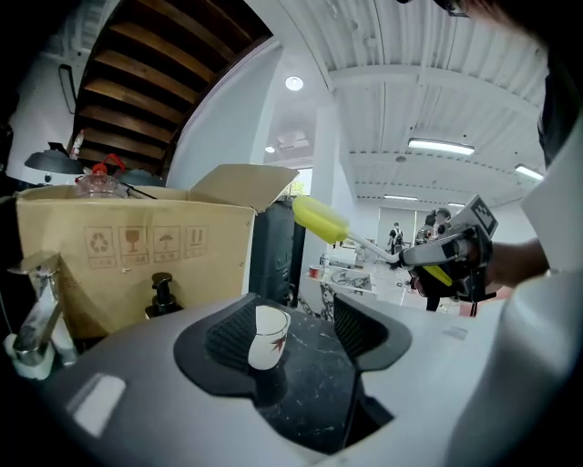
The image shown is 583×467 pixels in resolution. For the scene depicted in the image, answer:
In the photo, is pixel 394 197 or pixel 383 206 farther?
pixel 383 206

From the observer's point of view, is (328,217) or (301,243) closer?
(328,217)

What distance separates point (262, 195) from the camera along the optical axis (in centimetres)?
44.7

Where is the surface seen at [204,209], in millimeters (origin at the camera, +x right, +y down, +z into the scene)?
(-178, -40, 248)

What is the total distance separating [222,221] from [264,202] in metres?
0.16

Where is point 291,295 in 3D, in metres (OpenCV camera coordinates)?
(-0.015, 0.665, 1.285)

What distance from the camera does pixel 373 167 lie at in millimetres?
3062

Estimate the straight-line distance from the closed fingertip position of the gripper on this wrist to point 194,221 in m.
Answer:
0.25

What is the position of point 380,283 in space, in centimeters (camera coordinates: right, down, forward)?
(212.7, 130.9, 287.2)

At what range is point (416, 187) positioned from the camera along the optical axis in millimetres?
3446

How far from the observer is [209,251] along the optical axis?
279 mm

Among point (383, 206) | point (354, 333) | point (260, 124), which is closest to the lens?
point (354, 333)

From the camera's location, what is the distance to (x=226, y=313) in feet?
0.21

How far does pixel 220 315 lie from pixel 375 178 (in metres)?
4.70

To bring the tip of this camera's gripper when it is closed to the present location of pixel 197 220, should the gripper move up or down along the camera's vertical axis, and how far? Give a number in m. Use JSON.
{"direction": "up", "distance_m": 0.071}

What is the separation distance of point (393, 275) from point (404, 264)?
4.57 metres

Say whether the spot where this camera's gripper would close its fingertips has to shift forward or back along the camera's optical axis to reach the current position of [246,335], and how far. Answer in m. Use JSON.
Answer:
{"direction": "back", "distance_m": 0.033}

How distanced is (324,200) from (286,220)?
47.5cm

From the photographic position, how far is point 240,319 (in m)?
0.07

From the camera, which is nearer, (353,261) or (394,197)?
(353,261)

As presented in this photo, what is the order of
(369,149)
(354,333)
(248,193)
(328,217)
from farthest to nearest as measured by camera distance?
(369,149), (248,193), (328,217), (354,333)

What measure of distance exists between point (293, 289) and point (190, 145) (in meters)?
1.89

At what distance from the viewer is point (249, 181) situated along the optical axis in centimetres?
52.6

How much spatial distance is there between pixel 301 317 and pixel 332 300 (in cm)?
46.4

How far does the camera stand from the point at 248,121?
0.68 m

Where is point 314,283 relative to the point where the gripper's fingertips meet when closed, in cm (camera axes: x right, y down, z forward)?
(12.4, 26.7, 66.7)

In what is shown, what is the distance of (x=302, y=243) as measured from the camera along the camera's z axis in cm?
151.5
